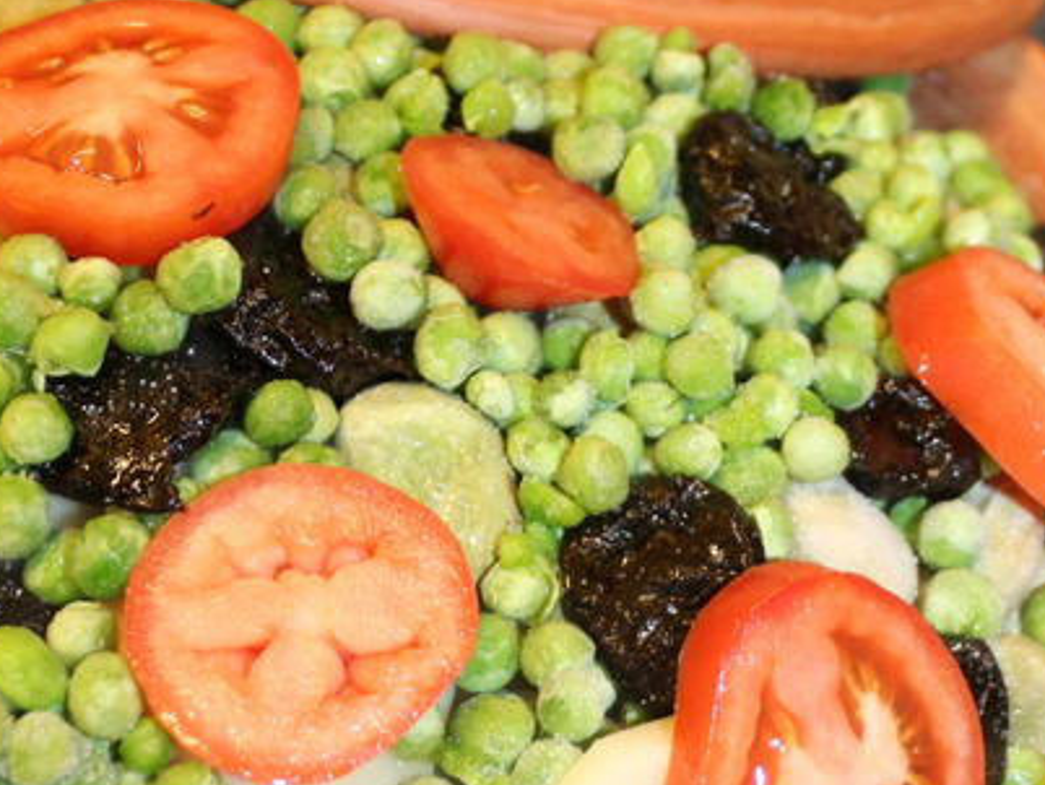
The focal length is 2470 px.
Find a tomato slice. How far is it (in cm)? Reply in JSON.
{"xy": [820, 770], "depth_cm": 39.1}
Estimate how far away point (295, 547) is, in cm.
39.4
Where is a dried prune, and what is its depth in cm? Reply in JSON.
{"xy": [653, 575], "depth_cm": 41.4}
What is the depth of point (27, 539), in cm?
40.1
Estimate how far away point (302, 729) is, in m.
0.379
